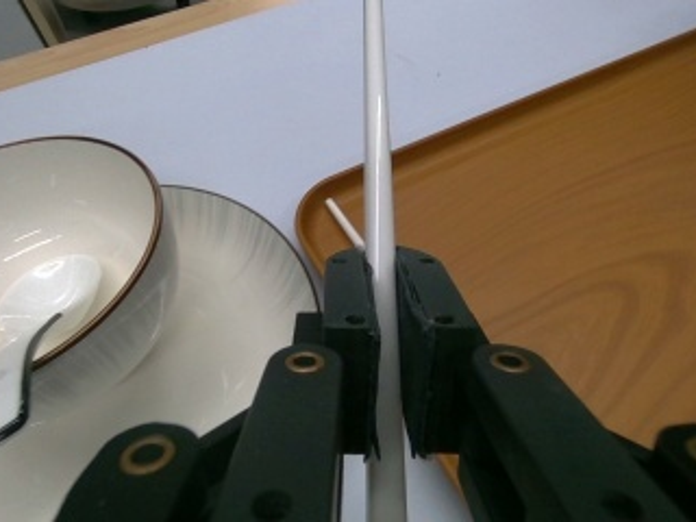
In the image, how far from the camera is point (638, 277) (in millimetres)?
221

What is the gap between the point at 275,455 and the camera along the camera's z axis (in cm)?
5.2

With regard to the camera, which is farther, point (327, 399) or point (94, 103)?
point (94, 103)

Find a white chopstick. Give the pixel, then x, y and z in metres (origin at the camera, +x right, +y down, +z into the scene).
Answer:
[379,164], at (0.008, -0.026, 0.128)

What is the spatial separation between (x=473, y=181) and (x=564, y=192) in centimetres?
4.7

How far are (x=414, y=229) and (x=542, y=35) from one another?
0.218m

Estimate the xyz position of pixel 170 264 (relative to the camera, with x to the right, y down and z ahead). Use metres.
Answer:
(-0.063, 0.001, 0.165)

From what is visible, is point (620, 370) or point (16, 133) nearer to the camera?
point (620, 370)

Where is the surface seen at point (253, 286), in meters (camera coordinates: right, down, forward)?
(-0.043, 0.011, 0.213)

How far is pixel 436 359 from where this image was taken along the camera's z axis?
0.074 metres

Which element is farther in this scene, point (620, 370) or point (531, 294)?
point (531, 294)

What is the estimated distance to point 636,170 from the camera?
263mm

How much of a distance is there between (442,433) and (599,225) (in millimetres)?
203

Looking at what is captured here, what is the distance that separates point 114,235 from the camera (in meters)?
0.203

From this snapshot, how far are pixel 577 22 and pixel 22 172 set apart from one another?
383 mm

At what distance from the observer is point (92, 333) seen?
0.132m

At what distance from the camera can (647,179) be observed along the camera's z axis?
10.18 inches

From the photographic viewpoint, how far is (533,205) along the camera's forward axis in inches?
9.82
